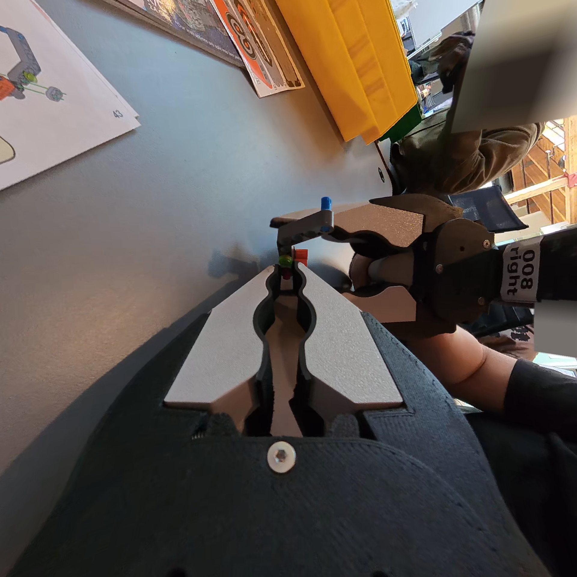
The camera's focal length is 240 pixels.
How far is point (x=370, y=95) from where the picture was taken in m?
0.320 m.
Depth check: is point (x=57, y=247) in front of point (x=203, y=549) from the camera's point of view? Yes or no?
No.
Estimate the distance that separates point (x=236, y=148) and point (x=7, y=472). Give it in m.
0.185 m.
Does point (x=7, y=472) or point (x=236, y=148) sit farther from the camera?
Point (x=236, y=148).
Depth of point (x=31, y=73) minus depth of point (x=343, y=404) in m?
0.023 m.
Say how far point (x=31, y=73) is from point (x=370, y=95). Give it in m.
0.355 m.
